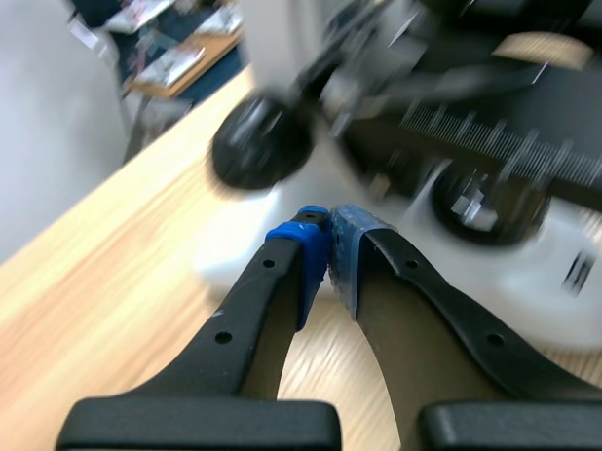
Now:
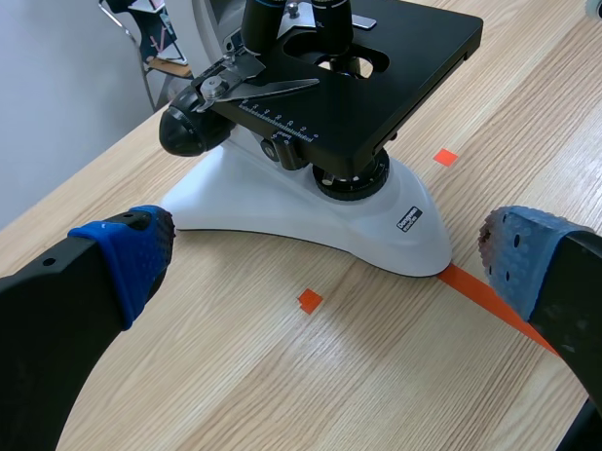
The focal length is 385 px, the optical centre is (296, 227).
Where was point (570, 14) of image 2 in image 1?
out of view
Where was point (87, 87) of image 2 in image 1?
[55, 114]
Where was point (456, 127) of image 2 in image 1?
hidden
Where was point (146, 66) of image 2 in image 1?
[122, 92]
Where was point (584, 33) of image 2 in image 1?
out of view
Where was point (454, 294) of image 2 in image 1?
out of view
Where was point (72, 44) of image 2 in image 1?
[38, 67]
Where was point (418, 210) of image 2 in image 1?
[585, 259]
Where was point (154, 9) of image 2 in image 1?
[130, 30]
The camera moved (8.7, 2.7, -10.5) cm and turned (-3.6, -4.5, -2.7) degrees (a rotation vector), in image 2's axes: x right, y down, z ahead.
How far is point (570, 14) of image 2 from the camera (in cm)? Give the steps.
In image 1: out of view, so can't triangulate
Depth by eye ≈ 49.3 cm
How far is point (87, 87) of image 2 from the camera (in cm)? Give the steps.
In image 1: (55, 114)
Lens distortion: small
Without the rotation = (55, 114) rotated by (3.6, 4.5, 2.7) degrees = (97, 82)
Shift in x = 97 - 87 = 10 px
Pixels from centre = 97 - 296 = -199 px
Depth = (focal length * move right - pixels from centre * move ahead) / shift = (385 * 8.7 - (-199) * (-10.5)) / 10 = (3349.5 - 2089.5) / 10 = 1260 / 10 = 126.0 cm
